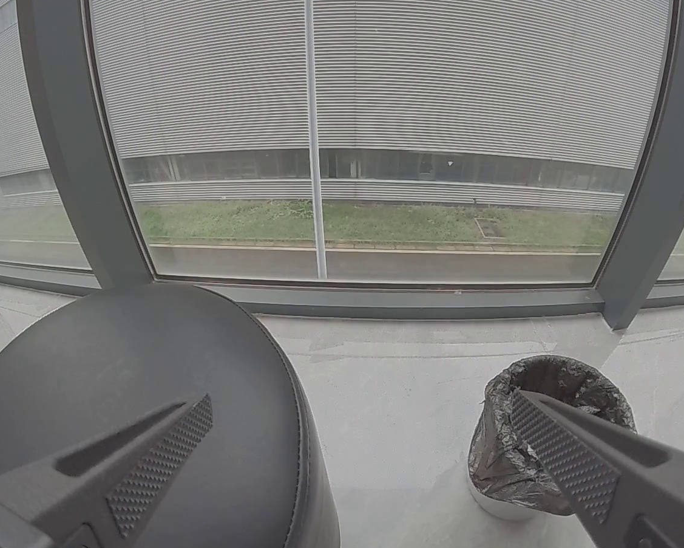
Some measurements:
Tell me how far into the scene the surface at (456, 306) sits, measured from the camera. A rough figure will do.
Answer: Around 83 cm
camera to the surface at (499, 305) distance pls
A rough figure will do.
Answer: Around 82 cm
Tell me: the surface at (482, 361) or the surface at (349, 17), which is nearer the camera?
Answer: The surface at (349, 17)
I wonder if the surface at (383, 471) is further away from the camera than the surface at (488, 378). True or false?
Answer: False
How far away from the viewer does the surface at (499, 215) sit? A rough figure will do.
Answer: Around 75 cm
